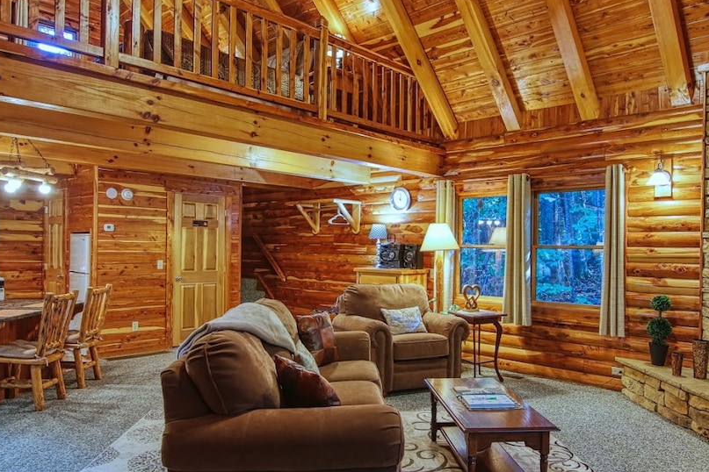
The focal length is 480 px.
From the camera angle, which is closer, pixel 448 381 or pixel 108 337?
pixel 448 381

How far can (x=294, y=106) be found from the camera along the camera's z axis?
4.65 metres

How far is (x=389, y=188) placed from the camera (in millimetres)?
6885

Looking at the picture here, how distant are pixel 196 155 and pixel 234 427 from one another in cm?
392

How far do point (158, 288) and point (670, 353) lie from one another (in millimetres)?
5932

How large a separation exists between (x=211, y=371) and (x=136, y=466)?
60.4 inches

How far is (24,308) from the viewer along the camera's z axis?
451 centimetres

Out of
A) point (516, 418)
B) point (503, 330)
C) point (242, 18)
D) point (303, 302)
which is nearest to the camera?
point (516, 418)

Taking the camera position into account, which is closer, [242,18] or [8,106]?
[8,106]

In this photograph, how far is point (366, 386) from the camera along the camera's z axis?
118 inches

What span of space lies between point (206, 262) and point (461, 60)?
4.36 m

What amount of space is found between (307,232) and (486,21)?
429 cm

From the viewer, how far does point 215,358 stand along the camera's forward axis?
2.01 m

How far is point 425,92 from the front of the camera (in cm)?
586

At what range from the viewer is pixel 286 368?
7.56 feet

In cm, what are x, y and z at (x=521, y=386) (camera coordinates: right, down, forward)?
(172, 155, 487)

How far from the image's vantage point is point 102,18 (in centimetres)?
361

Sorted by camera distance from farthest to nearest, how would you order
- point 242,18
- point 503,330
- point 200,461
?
point 242,18 > point 503,330 > point 200,461

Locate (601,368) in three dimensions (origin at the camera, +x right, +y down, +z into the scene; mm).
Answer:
(2583, 1393, 4929)

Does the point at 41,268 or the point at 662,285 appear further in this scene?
the point at 41,268

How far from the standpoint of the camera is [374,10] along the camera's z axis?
6178mm

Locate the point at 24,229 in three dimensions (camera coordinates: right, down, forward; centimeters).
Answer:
(-466, -9, 691)

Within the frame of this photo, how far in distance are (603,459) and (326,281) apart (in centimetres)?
505
